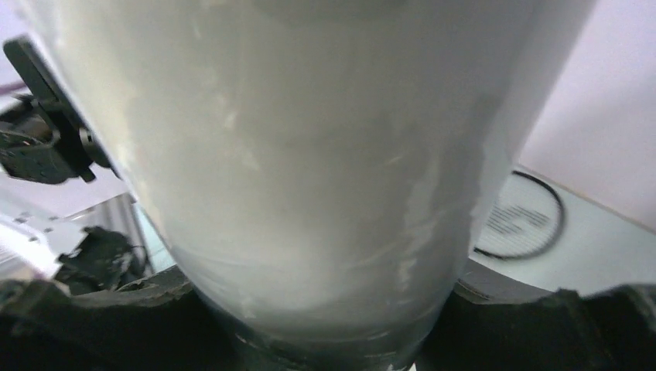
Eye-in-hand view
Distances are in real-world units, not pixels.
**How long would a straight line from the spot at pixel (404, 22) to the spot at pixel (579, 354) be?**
Somewhere around 4.3 cm.

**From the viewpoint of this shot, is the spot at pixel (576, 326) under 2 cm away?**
Nope

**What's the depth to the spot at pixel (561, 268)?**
It's roughly 50.9 cm from the lens.

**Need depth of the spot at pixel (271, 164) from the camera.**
The spot at pixel (271, 164) sits about 4.8 cm away.

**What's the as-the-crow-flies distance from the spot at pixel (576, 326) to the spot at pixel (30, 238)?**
Estimated: 54.6 cm.

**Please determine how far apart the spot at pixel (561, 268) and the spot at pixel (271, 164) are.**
Estimated: 60.2 cm.

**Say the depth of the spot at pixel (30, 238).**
Approximately 40.6 cm.

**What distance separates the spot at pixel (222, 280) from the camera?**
Maybe 6.3 cm.

